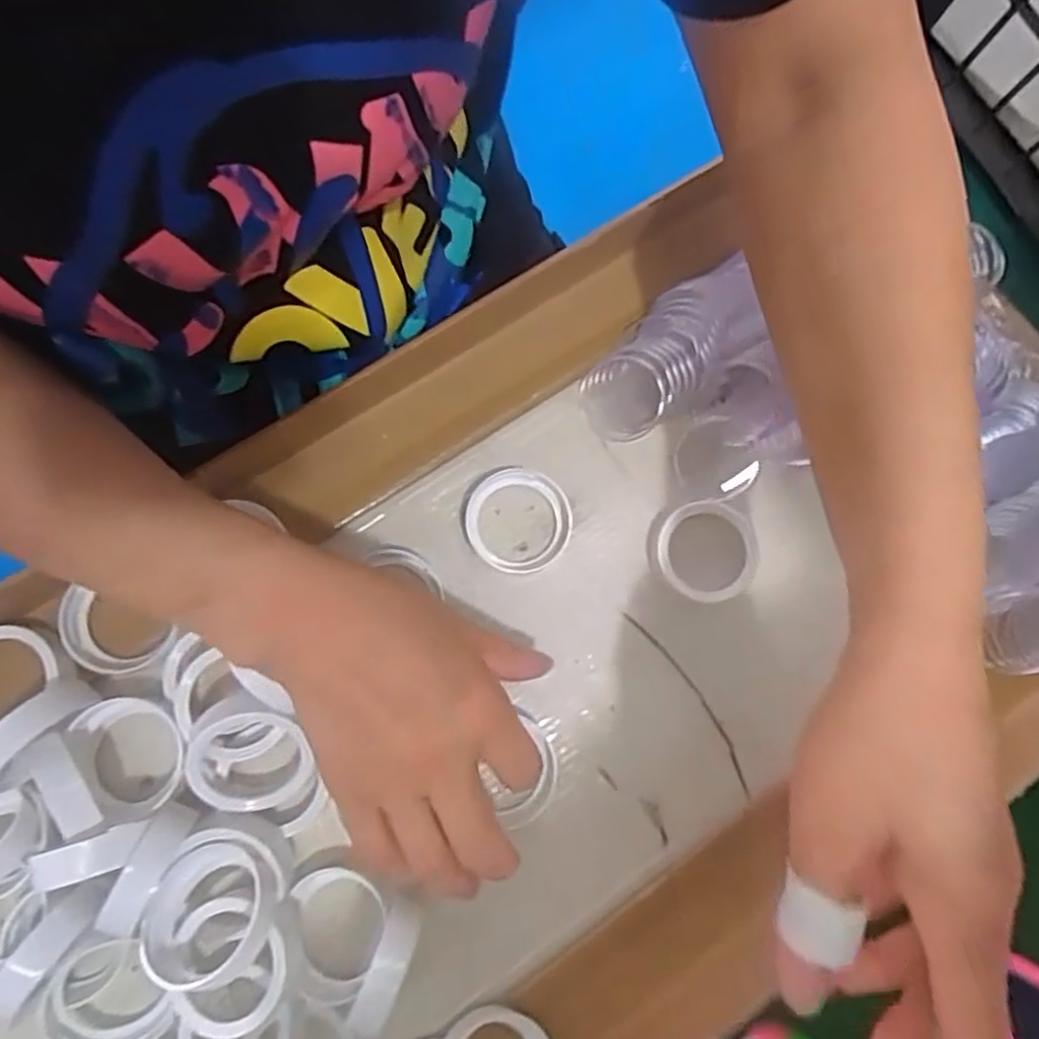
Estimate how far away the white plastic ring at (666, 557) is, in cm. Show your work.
Edges: (651, 553), (758, 553)
True span ≈ 5.6 cm
Apparent span = 758 - 651 = 107 px
Focal length ≈ 710 px
Depth = focal length * true span / apparent span = 710 * 5.6 / 107 = 37.2 cm
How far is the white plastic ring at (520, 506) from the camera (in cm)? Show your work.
Edges: (460, 520), (573, 520)
True span ≈ 5.9 cm
Apparent span = 573 - 460 = 113 px
Depth = focal length * true span / apparent span = 710 * 5.9 / 113 = 37.1 cm
